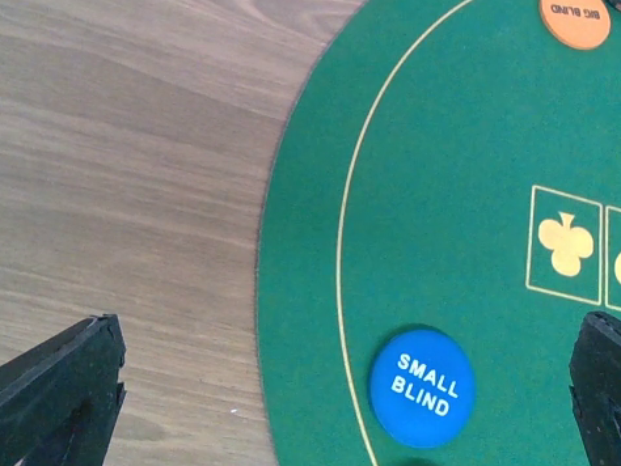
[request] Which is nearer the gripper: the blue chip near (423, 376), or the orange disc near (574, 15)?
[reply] Pretty sure it's the blue chip.
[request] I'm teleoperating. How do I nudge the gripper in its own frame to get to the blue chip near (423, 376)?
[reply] Move 3.5 cm right, 10.9 cm down and 9.2 cm forward.
